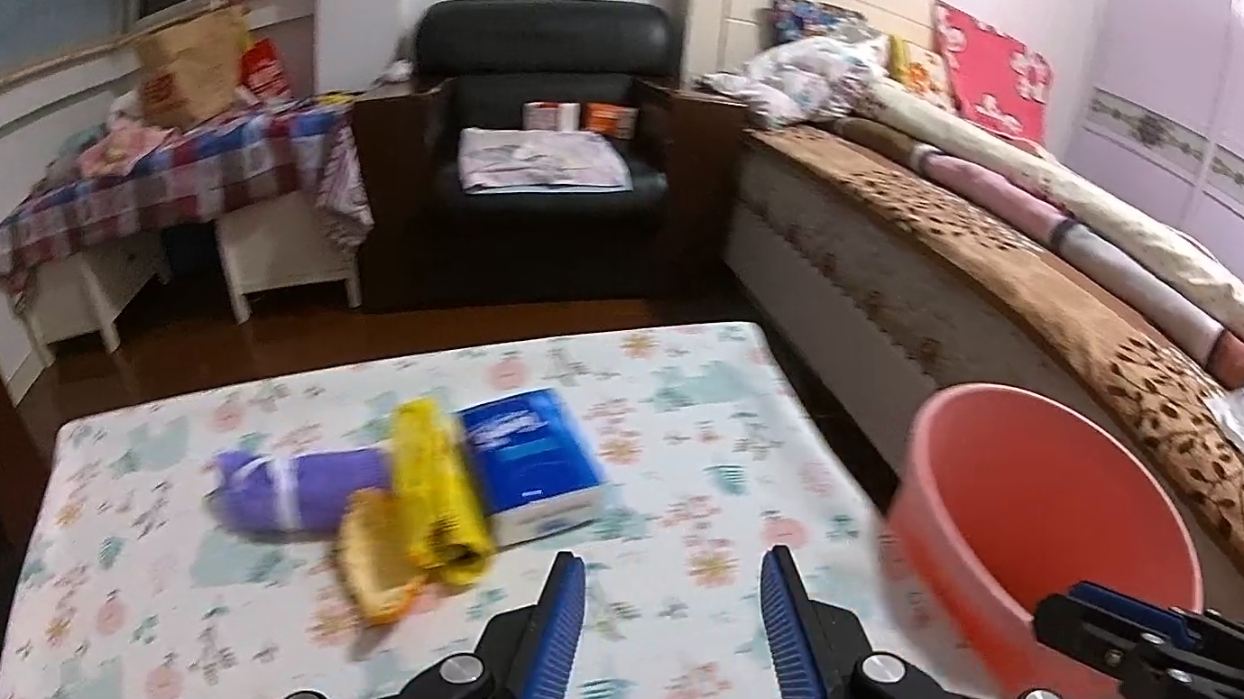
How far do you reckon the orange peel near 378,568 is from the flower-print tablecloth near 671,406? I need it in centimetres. About 18.8 centimetres.
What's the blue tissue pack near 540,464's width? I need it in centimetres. About 5.4 centimetres.
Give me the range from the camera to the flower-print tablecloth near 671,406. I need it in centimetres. About 32.9 centimetres.
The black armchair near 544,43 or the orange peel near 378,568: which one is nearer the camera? The orange peel.
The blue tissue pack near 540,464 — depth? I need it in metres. About 0.244 metres.
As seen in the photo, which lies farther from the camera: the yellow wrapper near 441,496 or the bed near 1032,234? The bed.
